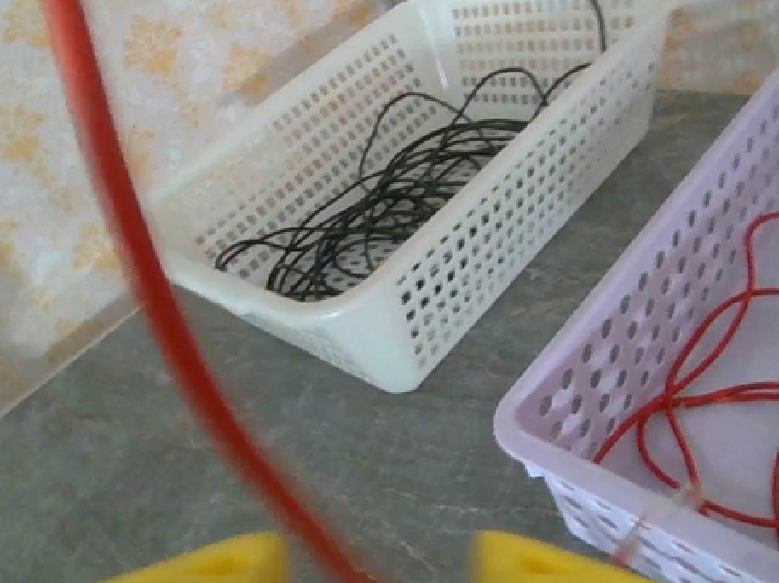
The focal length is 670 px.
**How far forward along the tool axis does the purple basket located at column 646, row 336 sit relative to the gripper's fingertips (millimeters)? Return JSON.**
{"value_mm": 188}

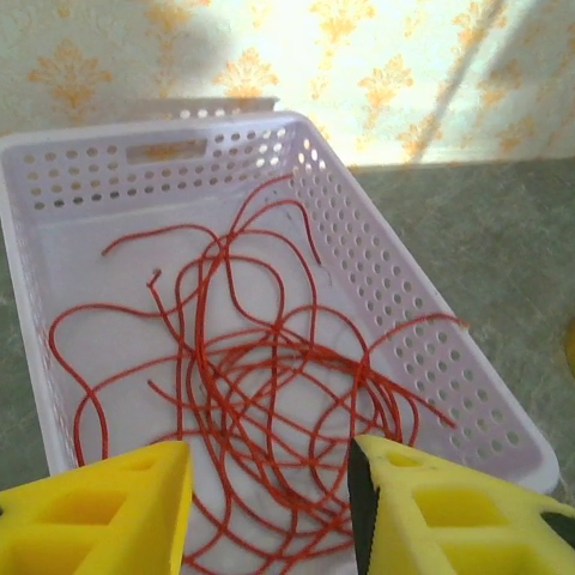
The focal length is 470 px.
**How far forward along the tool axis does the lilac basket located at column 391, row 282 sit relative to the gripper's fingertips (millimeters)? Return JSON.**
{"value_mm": 251}

